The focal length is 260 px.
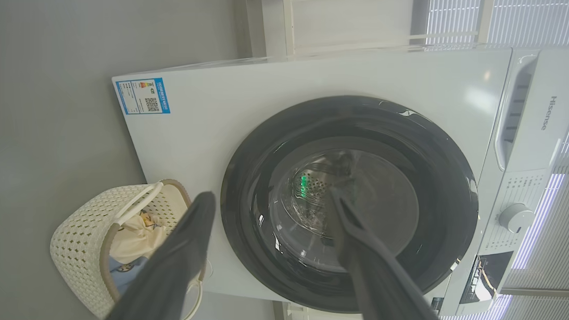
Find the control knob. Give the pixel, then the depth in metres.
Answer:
(515, 217), 0.469 metres

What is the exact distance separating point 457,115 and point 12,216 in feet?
2.308

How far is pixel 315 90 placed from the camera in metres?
0.445

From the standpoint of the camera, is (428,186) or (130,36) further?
(130,36)

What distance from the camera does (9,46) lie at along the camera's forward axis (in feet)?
1.136

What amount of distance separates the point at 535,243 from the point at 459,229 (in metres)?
1.589

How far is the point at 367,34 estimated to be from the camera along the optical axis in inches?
46.59

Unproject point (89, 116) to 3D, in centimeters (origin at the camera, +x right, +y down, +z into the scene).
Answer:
(-37.4, -8.4, 47.8)

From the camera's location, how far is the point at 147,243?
47.3 centimetres

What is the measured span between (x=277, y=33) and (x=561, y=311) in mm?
2629

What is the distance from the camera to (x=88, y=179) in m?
0.469

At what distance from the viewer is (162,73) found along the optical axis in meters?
0.477

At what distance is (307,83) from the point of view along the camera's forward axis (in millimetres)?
443

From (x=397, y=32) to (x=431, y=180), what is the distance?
0.956 m

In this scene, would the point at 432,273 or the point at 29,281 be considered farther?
the point at 432,273

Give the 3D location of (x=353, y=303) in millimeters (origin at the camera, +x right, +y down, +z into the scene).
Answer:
(156, 323, 564)

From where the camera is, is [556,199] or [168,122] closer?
[168,122]

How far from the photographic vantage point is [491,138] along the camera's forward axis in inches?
17.05
